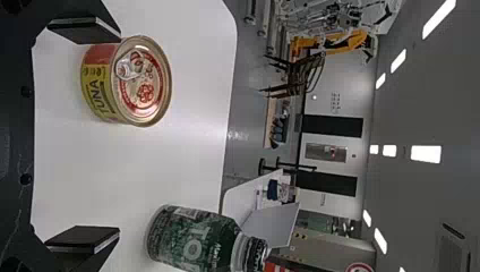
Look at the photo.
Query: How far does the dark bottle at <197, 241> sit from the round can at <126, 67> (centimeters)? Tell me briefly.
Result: 18.3 centimetres or so.
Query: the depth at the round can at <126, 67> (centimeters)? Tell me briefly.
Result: Roughly 18.9 centimetres from the viewpoint.
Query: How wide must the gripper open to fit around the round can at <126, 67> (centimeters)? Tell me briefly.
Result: Looks like 7.8 centimetres.
